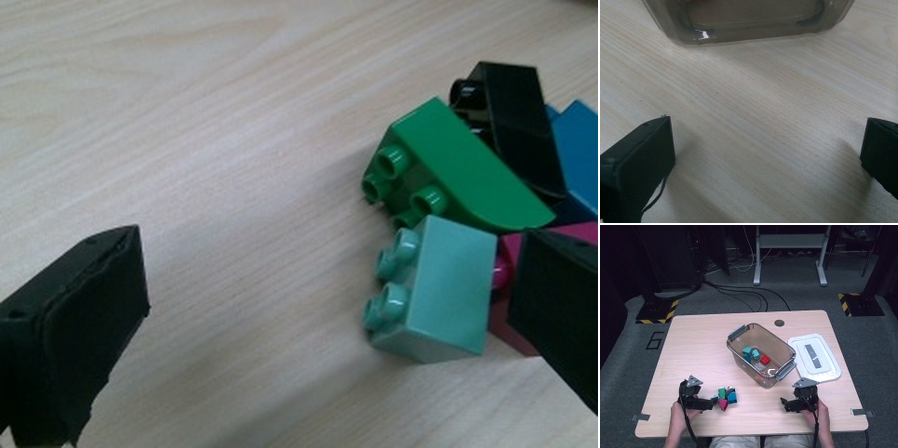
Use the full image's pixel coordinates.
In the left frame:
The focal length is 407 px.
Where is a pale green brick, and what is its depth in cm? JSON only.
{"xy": [438, 288], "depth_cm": 9.8}
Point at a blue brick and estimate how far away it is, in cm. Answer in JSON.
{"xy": [597, 159], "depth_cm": 11.9}
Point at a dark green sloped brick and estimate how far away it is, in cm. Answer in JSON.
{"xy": [445, 172], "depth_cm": 11.1}
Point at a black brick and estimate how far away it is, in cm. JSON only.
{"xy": [513, 112], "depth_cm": 12.2}
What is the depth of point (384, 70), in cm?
16.5
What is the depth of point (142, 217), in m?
0.132
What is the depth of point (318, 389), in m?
0.117
